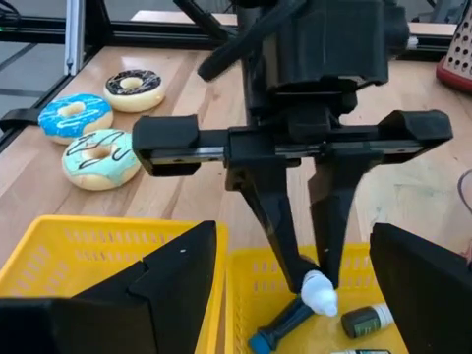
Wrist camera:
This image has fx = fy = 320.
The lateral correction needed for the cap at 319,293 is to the right.
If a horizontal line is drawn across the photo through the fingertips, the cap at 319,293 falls below it.
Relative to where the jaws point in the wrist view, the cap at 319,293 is 56 mm down.
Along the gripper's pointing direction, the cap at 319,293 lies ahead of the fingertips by 36 mm.
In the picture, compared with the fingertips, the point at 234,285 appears lower.
